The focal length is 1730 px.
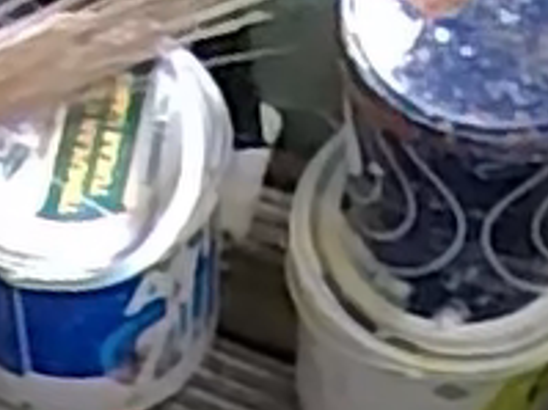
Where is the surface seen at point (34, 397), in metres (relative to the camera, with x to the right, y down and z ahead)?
(-0.149, 0.119, 1.079)

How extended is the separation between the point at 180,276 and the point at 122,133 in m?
0.101

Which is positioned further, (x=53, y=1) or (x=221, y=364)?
(x=221, y=364)

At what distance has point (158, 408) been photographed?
43.66 inches

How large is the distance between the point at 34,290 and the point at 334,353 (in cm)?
17.1

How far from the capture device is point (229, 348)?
115.2 centimetres

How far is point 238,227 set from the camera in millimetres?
1179

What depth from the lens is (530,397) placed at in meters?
0.964

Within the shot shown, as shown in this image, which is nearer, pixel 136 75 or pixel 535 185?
pixel 535 185

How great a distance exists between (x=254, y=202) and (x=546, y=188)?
366 millimetres

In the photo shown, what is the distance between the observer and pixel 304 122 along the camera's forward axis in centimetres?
116.9

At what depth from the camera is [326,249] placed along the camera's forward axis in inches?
38.00

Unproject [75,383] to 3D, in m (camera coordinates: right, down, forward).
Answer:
(-0.122, 0.110, 1.071)

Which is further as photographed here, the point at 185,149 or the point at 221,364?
the point at 221,364

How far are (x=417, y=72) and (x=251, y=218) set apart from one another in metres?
0.382

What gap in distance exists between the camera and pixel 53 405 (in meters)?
1.079

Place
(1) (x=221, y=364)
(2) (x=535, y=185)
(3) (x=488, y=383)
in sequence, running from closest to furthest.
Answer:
(2) (x=535, y=185) → (3) (x=488, y=383) → (1) (x=221, y=364)

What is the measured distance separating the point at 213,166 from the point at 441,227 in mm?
159

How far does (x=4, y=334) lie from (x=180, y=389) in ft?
0.443

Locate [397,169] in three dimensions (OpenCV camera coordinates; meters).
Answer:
(0.061, -0.018, 0.854)

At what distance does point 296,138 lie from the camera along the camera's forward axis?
1178 millimetres

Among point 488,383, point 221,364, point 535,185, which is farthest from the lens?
point 221,364

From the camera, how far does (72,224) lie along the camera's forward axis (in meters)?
0.961
